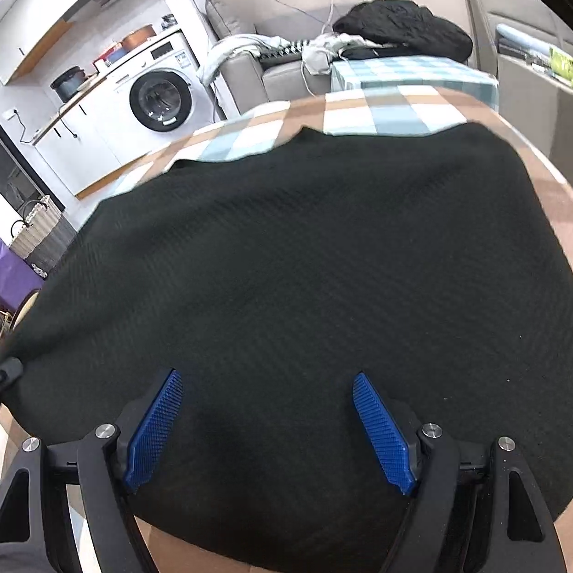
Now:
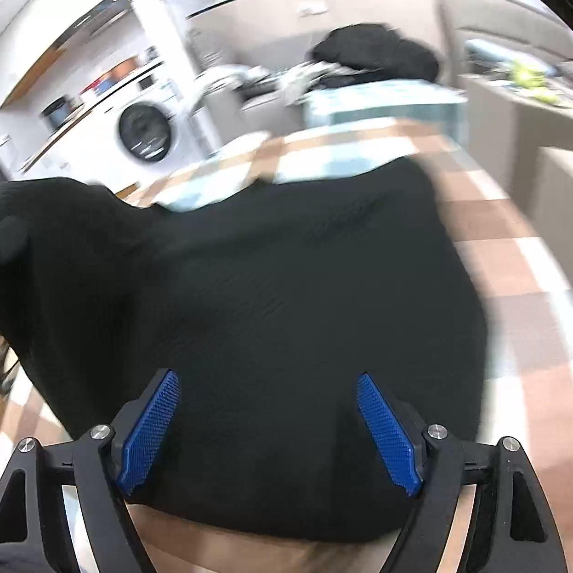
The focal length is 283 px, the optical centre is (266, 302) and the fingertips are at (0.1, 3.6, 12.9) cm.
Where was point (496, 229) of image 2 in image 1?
[568, 212]
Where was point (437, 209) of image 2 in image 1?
[526, 181]
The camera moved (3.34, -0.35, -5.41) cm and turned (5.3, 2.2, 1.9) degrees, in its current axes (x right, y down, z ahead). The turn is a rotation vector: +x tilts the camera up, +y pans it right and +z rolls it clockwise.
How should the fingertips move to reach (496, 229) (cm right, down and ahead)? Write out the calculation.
Match in image 1: (568, 212)
Lens distortion: too large to triangulate
Estimated depth: about 18.4 cm
Right of the camera: about 20.6 cm
Down from the camera: about -6.5 cm
From the fingertips = (right, down, depth) - fingertips = (20.6, -6.5, 18.4) - (0.1, 3.6, 12.9) = (20.5, -10.1, 5.5) cm
Between the fingers? no
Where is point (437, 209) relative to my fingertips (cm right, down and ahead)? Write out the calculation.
Match in image 1: (526, 181)
Lens distortion: too large to triangulate
Estimated depth: about 22.0 cm
Right of the camera: about 16.1 cm
Down from the camera: about -8.7 cm
From the fingertips = (right, down, depth) - fingertips = (16.1, -8.7, 22.0) - (0.1, 3.6, 12.9) = (16.0, -12.3, 9.1) cm
Between the fingers? no
